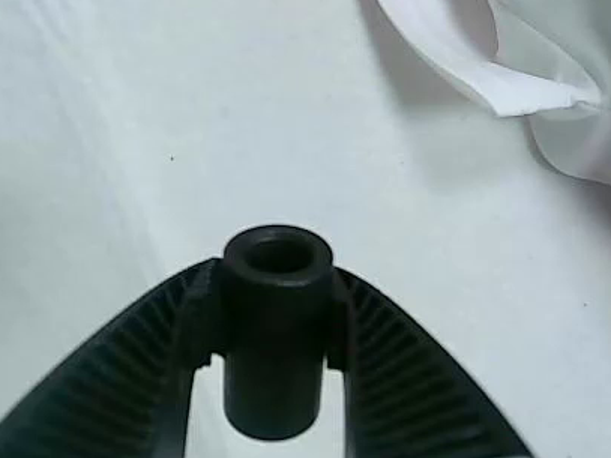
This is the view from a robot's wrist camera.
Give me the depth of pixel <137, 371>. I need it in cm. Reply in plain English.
Relative to the camera, pixel <137, 371> sits at a depth of 10.2 cm.
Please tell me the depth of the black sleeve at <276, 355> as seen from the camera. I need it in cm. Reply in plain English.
Looking through the camera, the black sleeve at <276, 355> is about 12.9 cm away.
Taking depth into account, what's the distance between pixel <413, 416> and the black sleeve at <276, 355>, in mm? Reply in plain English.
As the crow flies, pixel <413, 416> to the black sleeve at <276, 355> is 40 mm.
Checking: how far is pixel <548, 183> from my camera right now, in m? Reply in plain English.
Looking through the camera, pixel <548, 183> is about 0.270 m away.
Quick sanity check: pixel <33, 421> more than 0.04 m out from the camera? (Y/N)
Y
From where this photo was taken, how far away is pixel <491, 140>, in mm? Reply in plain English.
Seen from the camera, pixel <491, 140> lies at a depth of 265 mm.
